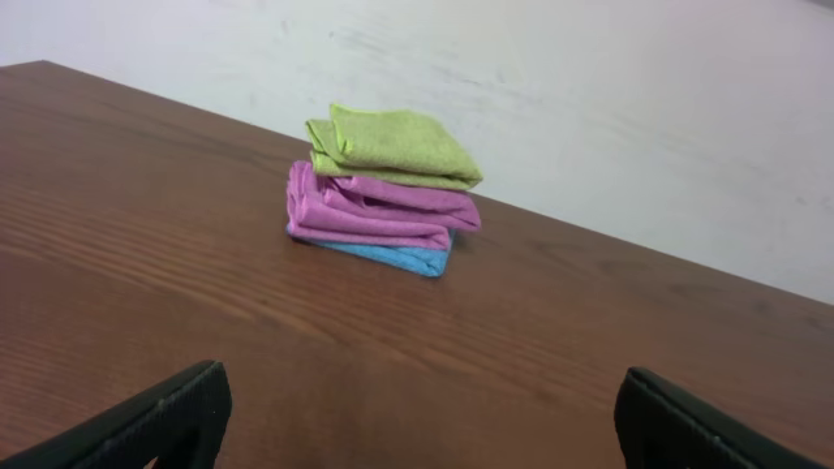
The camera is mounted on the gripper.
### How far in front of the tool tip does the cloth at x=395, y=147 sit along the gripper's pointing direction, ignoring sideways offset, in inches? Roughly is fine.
Close to 12 inches.

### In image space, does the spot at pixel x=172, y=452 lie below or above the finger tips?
The spot at pixel x=172, y=452 appears below the finger tips in the camera image.

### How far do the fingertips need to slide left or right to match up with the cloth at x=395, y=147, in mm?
That's 23 millimetres left.

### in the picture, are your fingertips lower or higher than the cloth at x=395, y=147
In the picture, the fingertips appear lower than the cloth at x=395, y=147.

